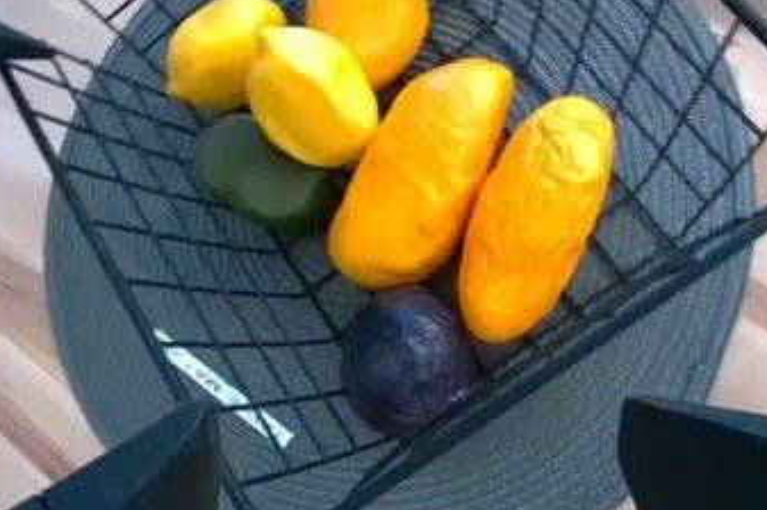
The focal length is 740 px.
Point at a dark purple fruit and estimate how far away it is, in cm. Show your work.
Pixel: (410, 358)
Endpoints: (371, 296), (433, 420)
Size in the image = √((433 − 371)² + (420 − 296)²) = 139 px
Physical size ≈ 6.1 cm
Depth = focal length × physical size / size in the image = 740 × 6.1 / 139 = 32.5 cm
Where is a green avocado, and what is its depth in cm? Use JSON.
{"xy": [251, 176], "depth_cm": 35.5}
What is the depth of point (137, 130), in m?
0.433
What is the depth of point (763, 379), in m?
0.321
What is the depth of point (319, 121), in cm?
32.5
